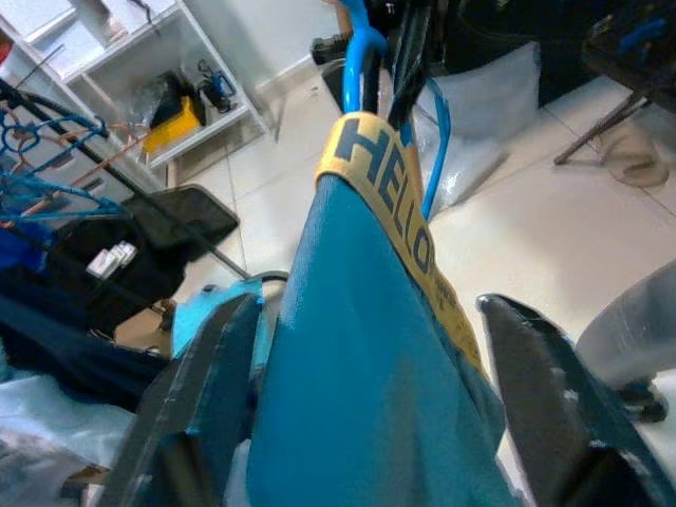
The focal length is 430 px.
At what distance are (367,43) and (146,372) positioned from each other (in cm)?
53.9

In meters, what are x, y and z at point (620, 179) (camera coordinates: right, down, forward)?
(0.723, -0.186, 1.109)

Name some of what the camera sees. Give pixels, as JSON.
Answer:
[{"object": "cloth", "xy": [358, 371]}]

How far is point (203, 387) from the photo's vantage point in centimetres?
7.4

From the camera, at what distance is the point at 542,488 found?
7.6 centimetres

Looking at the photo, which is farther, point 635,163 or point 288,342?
point 635,163

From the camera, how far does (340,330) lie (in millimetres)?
117

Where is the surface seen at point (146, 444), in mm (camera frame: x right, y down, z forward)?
(-30, 29, 65)

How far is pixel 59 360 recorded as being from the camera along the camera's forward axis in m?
0.53

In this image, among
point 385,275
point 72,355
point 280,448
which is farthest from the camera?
point 72,355

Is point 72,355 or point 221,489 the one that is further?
point 72,355

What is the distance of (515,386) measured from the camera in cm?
9.3

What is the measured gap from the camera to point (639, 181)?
3.553 feet

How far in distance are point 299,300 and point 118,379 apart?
0.54 metres

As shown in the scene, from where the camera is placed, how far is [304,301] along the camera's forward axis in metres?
0.11

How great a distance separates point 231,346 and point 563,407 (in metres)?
0.06

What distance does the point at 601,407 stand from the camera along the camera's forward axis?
69 millimetres
